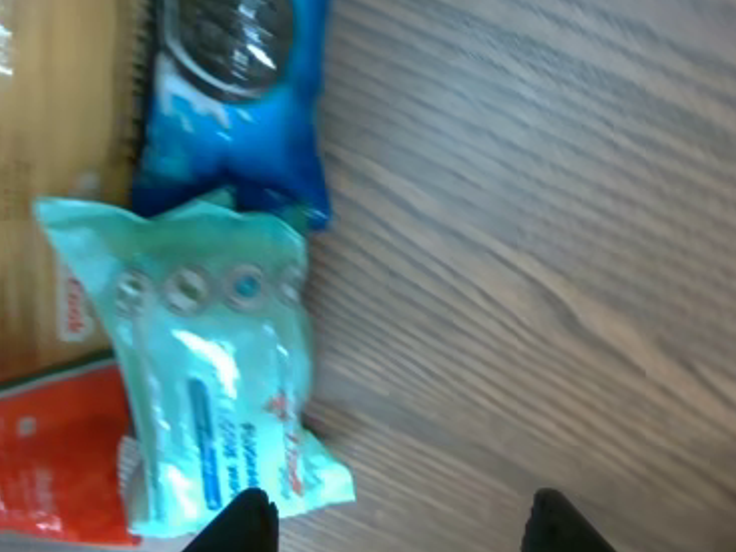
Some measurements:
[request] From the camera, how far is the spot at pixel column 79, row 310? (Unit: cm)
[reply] ~19.4 centimeters.
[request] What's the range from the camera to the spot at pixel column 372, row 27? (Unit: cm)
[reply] ~20.9 centimeters.
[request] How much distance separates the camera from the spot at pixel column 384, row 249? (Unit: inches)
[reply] ~9.1 inches.
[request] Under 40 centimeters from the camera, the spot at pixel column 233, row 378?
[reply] Yes.
